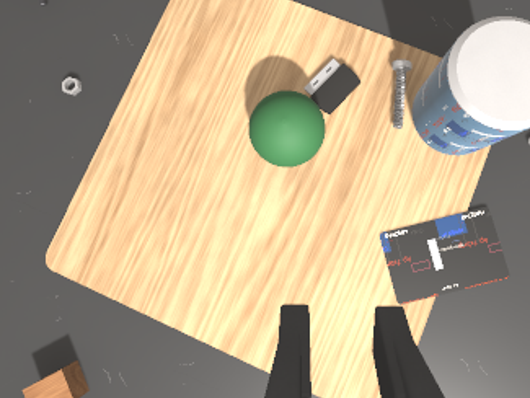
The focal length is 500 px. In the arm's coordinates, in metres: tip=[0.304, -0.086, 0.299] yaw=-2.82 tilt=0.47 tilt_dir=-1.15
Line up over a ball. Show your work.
Ball: pixel (286, 128)
Where the gripper would land: (328, 249)
Error right in the image ≈ -0.030 m
Error up in the image ≈ 0.084 m
Image right, in the arm's axes = (cos(yaw), sin(yaw)) = (cos(-2.82), sin(-2.82)) = (-0.949, -0.316)
Image up, in the arm's axes = (-sin(yaw), cos(yaw)) = (0.316, -0.949)
Move = error right × image right + error up × image up = -0.030 × (-0.949, -0.316) + 0.084 × (0.316, -0.949) = (0.055, -0.070) m
New position = tip + move = (0.304, -0.086) + (0.055, -0.070) = (0.359, -0.156) m
Distance to move = √(0.055² + (-0.070)²) = 0.089 m
Lined up already (within 0.02 m)? 0.089 ≥ 0.02, so no
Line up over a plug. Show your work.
Plug: pixel (331, 85)
Where the gripper would land: (328, 249)
Error right in the image ≈ 0.001 m
Error up in the image ≈ 0.126 m
Image right, in the arm's axes = (cos(yaw), sin(yaw)) = (cos(-2.82), sin(-2.82)) = (-0.949, -0.316)
Image up, in the arm's axes = (-sin(yaw), cos(yaw)) = (0.316, -0.949)
Move = error right × image right + error up × image up = 0.001 × (-0.949, -0.316) + 0.126 × (0.316, -0.949) = (0.039, -0.120) m
New position = tip + move = (0.304, -0.086) + (0.039, -0.120) = (0.343, -0.206) m
Distance to move = √(0.039² + (-0.120)²) = 0.126 m
Lined up already (within 0.02 m)? 0.126 ≥ 0.02, so no
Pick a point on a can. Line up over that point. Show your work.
Can: pixel (490, 87)
Where the gripper would land: (328, 249)
Error right in the image ≈ 0.086 m
Error up in the image ≈ 0.096 m
Image right, in the arm's axes = (cos(yaw), sin(yaw)) = (cos(-2.82), sin(-2.82)) = (-0.949, -0.316)
Image up, in the arm's axes = (-sin(yaw), cos(yaw)) = (0.316, -0.949)
Move = error right × image right + error up × image up = 0.086 × (-0.949, -0.316) + 0.096 × (0.316, -0.949) = (-0.051, -0.118) m
New position = tip + move = (0.304, -0.086) + (-0.051, -0.118) = (0.253, -0.204) m
Distance to move = √((-0.051)² + (-0.118)²) = 0.129 m
Lined up already (within 0.02 m)? 0.129 ≥ 0.02, so no
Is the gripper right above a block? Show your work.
Block: pixel (56, 392)
Where the gripper would land: (328, 249)
Error right in the image ≈ -0.192 m
Error up in the image ≈ -0.101 m
Image right, in the arm's axes = (cos(yaw), sin(yaw)) = (cos(-2.82), sin(-2.82)) = (-0.949, -0.316)
Image up, in the arm's axes = (-sin(yaw), cos(yaw)) = (0.316, -0.949)
Move = error right × image right + error up × image up = -0.192 × (-0.949, -0.316) + (-0.101) × (0.316, -0.949) = (0.150, 0.157) m
New position = tip + move = (0.304, -0.086) + (0.150, 0.157) = (0.454, 0.071) m
Distance to move = √(0.150² + 0.157²) = 0.217 m
Lined up (within 0.02 m)? 0.217 ≥ 0.02, so no
